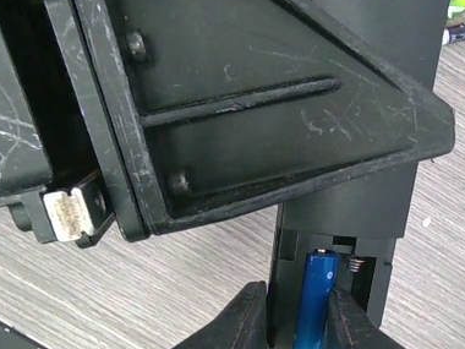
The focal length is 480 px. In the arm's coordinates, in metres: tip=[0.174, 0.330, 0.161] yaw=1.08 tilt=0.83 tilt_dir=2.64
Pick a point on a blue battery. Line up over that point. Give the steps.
Blue battery: pixel (319, 262)
Where the gripper would land: (295, 298)
Gap right in the image ~ 0.007 m
Gap up in the image ~ 0.013 m
Image right, in the arm's axes = (cos(yaw), sin(yaw)) = (cos(1.08), sin(1.08)) = (0.471, 0.882)
Image up, in the arm's axes = (-sin(yaw), cos(yaw)) = (-0.882, 0.471)
Move = gap right * image right + gap up * image up = 0.007 * (0.471, 0.882) + 0.013 * (-0.882, 0.471) = (-0.008, 0.012) m
Target = tip + move = (0.174, 0.330) + (-0.008, 0.012) = (0.166, 0.342) m
Length of the move = sqrt((-0.008)**2 + 0.012**2) = 0.014 m
Lined up before moving (within 0.02 m)? 0.014 < 0.02, so yes
